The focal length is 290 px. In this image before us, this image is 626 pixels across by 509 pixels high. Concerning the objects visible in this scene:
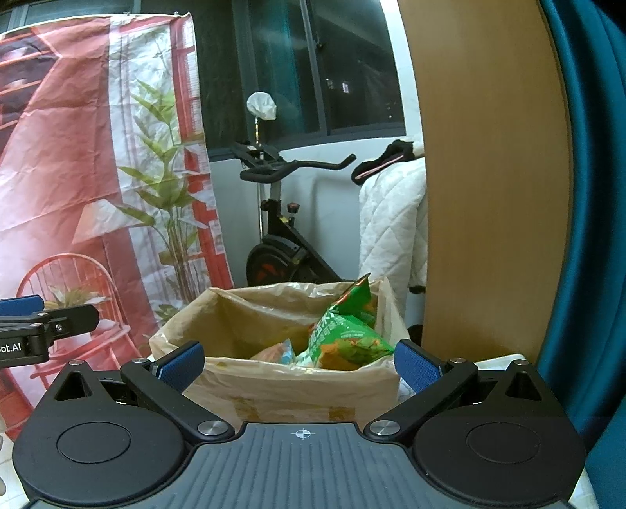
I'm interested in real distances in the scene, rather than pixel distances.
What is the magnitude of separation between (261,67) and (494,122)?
1763 millimetres

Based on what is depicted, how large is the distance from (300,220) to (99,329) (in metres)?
1.218

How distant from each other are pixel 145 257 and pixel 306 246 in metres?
0.702

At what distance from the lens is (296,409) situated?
29.1 centimetres

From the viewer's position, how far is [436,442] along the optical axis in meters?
0.050

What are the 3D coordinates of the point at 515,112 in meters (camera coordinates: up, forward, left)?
(0.315, 0.392, -0.414)

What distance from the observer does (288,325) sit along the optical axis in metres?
0.499

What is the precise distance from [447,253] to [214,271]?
964 millimetres

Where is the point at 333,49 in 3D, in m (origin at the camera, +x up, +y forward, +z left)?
(1.240, 1.264, -0.173)

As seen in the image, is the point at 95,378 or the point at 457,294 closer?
the point at 95,378

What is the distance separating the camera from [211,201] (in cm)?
118.6

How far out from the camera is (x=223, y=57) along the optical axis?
155.0 centimetres

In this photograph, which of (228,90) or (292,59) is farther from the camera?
(228,90)

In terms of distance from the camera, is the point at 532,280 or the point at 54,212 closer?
the point at 532,280

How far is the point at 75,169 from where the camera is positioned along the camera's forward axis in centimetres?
73.0

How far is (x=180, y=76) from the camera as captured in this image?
932 millimetres

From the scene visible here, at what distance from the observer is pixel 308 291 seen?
0.483 meters

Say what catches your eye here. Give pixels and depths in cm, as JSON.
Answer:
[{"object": "green packet", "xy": [346, 337], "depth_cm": 30.6}, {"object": "paler orange-and-blue packet", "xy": [280, 352], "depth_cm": 42.5}]
